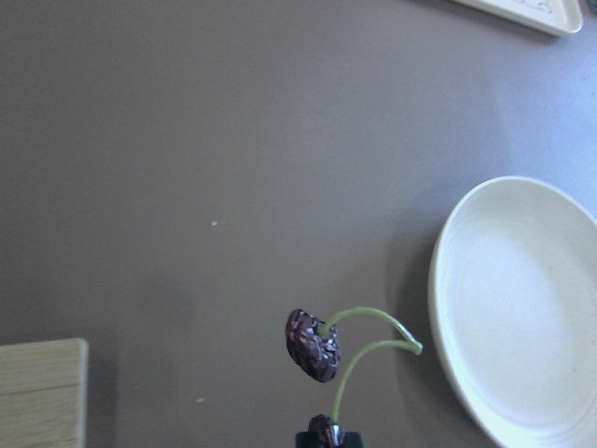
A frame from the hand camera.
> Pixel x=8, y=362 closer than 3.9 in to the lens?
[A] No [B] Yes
A
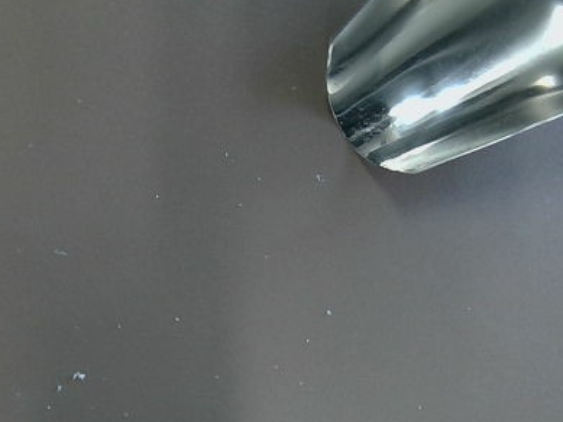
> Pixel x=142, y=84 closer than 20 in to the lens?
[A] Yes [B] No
A
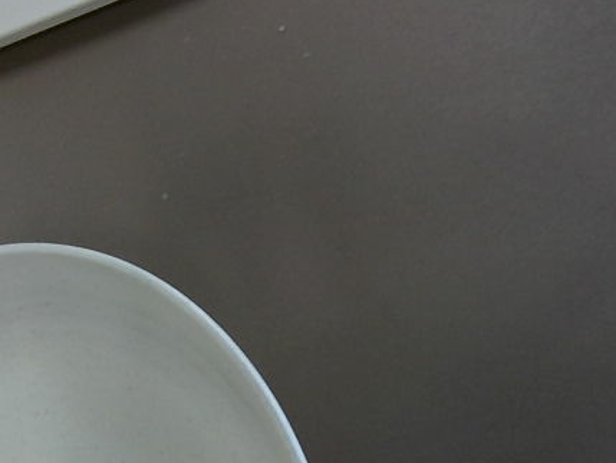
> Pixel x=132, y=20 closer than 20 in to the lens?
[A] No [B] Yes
B
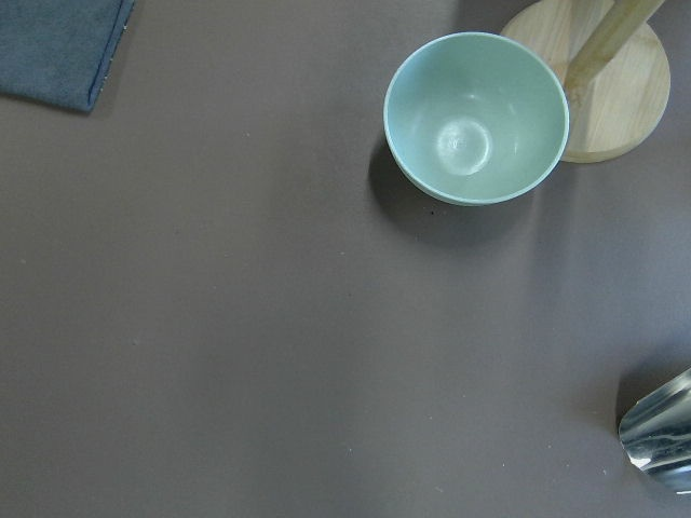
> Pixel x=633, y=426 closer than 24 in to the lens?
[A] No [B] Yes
B
